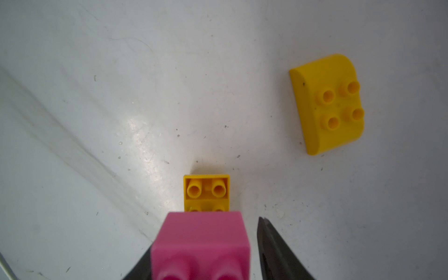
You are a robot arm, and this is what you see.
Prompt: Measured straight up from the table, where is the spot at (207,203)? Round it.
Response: Approx. 2 cm

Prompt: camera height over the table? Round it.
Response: Approx. 12 cm

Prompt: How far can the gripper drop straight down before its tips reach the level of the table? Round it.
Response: Approx. 3 cm

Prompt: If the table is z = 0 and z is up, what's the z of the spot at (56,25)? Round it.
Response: Approx. 0 cm

